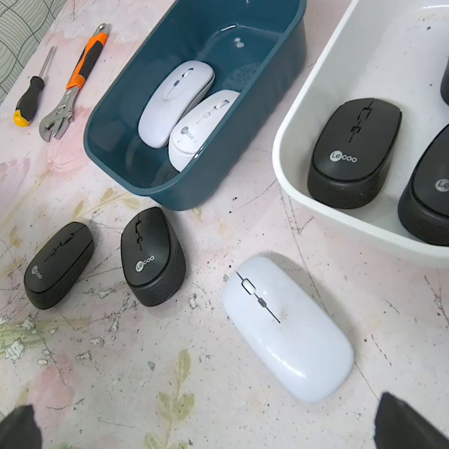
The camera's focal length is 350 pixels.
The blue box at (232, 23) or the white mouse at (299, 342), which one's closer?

white mouse

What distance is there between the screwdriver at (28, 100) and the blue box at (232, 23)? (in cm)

34.2

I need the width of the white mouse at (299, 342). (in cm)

5.5

